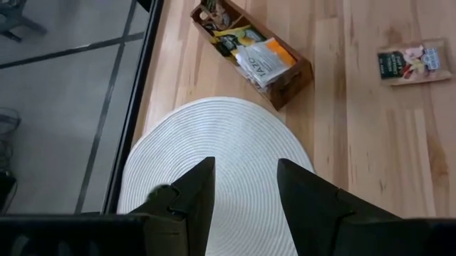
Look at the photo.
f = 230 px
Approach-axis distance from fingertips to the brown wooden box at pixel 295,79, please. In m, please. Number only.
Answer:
0.247
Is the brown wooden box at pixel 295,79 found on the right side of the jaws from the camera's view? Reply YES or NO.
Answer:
YES
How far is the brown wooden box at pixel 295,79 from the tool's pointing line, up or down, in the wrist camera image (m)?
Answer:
up by 0.010
